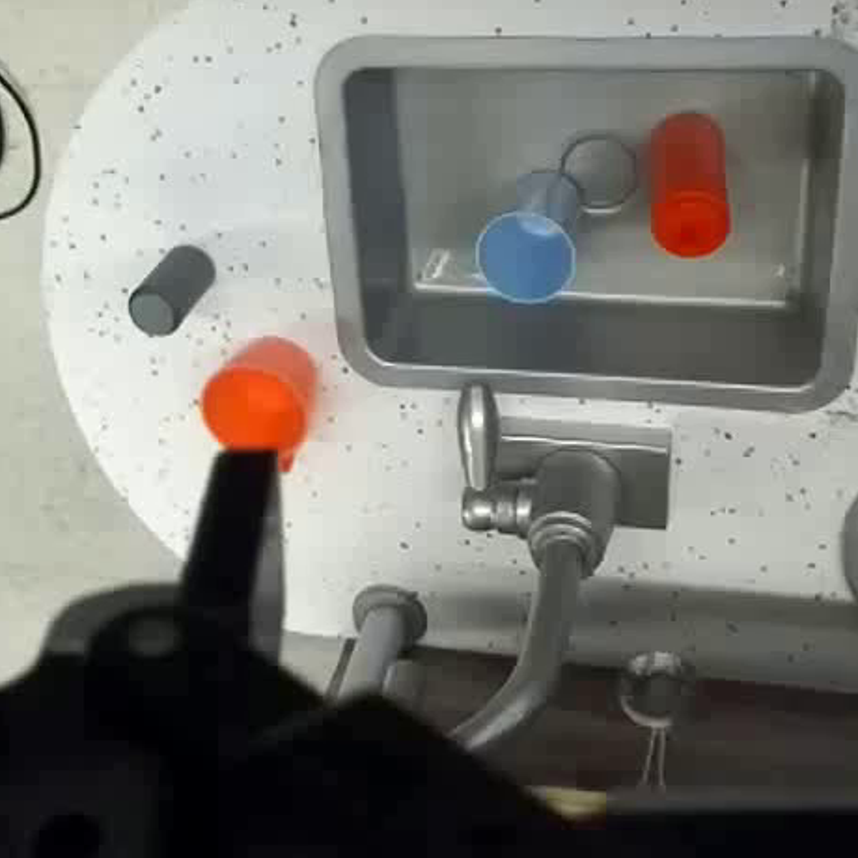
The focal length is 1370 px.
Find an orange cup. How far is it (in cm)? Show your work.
Pixel: (258, 392)
Edges: (209, 378), (310, 415)
Apparent size = sqrt((310 - 209)^2 + (415 - 378)^2) = 108 px
True size: about 5.4 cm
Depth = focal length * true size / apparent size = 1370 * 5.4 / 108 = 68.5 cm
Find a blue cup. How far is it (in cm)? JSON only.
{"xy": [526, 249], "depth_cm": 62.3}
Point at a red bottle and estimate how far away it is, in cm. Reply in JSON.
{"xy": [689, 185], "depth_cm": 58.9}
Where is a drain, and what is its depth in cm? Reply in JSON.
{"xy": [601, 174], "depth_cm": 66.2}
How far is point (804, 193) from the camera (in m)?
0.636
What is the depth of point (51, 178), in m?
1.331
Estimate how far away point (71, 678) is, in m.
0.113
